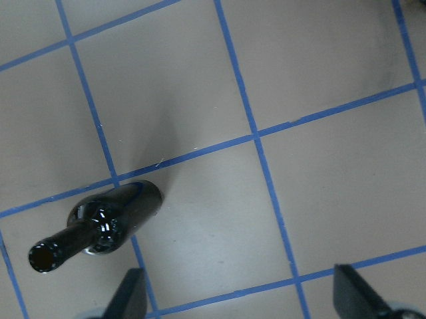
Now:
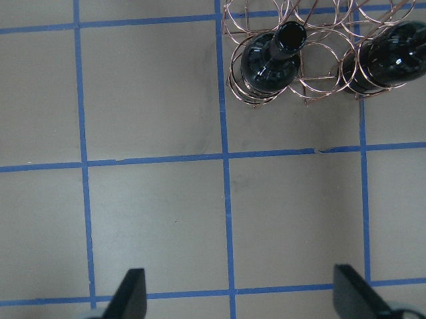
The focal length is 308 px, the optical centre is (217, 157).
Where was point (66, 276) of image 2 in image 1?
[262, 259]
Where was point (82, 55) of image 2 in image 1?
[225, 15]
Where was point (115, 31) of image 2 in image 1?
out of view
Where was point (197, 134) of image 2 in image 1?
[378, 68]
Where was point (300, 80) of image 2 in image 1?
out of view
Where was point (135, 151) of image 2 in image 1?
[309, 107]
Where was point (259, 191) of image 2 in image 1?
out of view
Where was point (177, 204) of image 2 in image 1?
[371, 154]
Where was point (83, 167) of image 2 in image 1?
[255, 139]
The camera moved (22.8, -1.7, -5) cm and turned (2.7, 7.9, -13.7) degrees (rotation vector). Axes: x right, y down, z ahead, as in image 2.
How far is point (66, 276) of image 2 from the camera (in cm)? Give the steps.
Same point in image 1: (262, 259)
Lens distortion: small
With the camera's turn undone = (262, 259) rotated by (-2.7, -7.9, 13.7) degrees = (193, 278)
Parallax in x = 193 − 66 = 127 px
Pixels from centre = 193 − 217 = -24 px
Depth = (focal length × move right − pixels from centre × move ahead) ÷ parallax = (308 × 22.8 − (-24) × (-5)) ÷ 127 = (7022.4 − 120) ÷ 127 = 6902.4 ÷ 127 = 54.3 cm
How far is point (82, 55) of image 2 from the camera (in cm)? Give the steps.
Same point in image 1: (225, 15)
Lens distortion: small
With the camera's turn undone = (225, 15) rotated by (-2.7, -7.9, 13.7) degrees = (214, 33)
Parallax in x = 214 − 82 = 132 px
Pixels from centre = 214 − 217 = -3 px
Depth = (focal length × move right − pixels from centre × move ahead) ÷ parallax = (308 × 22.8 − (-3) × (-5)) ÷ 132 = (7022.4 − 15) ÷ 132 = 7007.4 ÷ 132 = 53.1 cm
